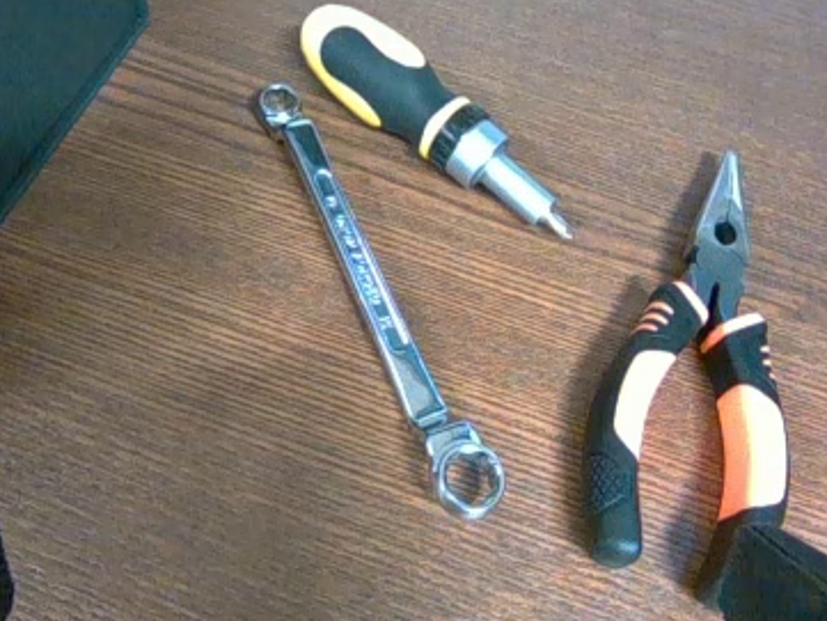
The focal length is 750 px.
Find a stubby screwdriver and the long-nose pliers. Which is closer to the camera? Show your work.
Stubby screwdriver: at (429, 115), depth ≈ 25.0 cm
Long-nose pliers: at (747, 425), depth ≈ 20.6 cm
Compare the depths: 20.6 < 25.0
Answer: long-nose pliers
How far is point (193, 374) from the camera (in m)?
0.212
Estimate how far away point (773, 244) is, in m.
0.265
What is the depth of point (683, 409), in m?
0.224
